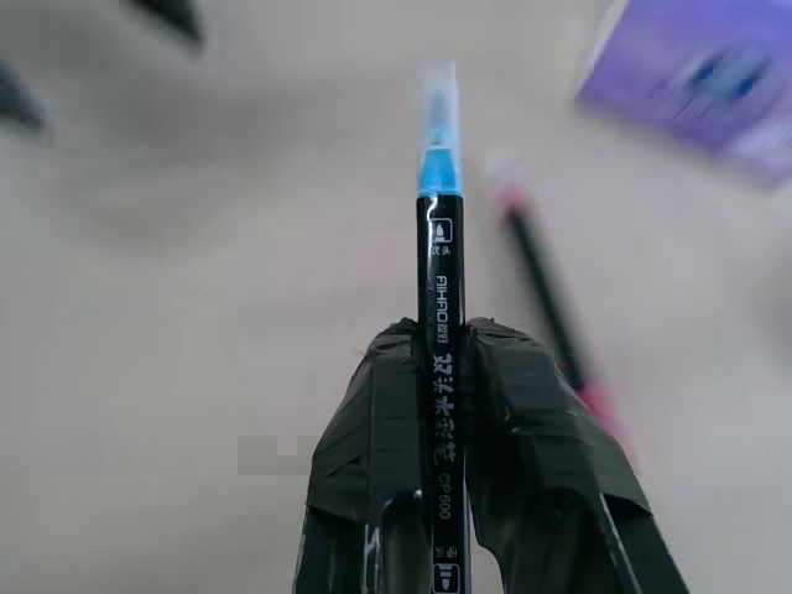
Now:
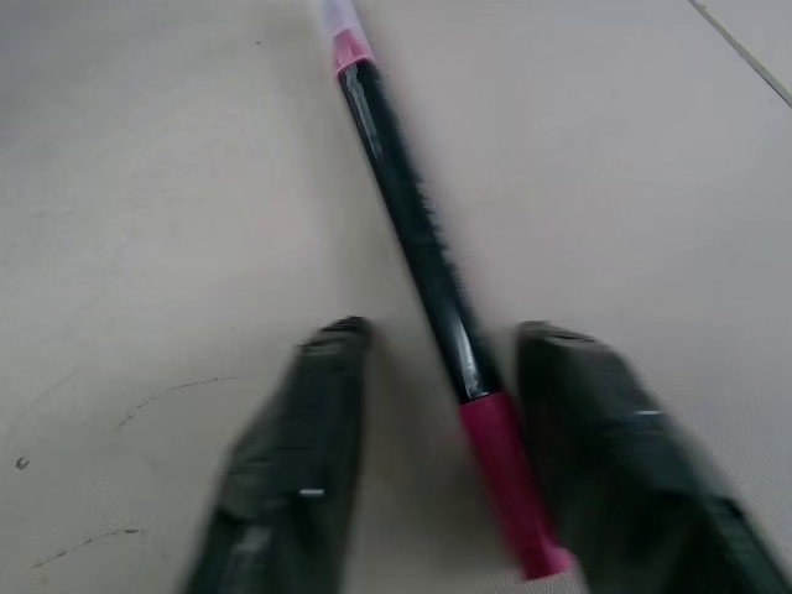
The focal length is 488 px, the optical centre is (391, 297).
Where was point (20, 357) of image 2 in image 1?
[333, 297]
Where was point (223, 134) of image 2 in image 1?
hidden
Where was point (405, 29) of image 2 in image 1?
[547, 167]
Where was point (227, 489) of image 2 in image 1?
on the gripper
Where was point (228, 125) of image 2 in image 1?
hidden
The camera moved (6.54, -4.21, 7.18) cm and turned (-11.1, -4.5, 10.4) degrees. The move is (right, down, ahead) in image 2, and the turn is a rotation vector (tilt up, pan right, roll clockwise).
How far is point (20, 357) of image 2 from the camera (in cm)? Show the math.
In image 1: (333, 297)
Lens distortion: too large to triangulate
Depth by eye ~ 9.7 cm
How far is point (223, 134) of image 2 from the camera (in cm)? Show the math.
In image 1: hidden, so can't triangulate
Depth by eye ~ 11.2 cm
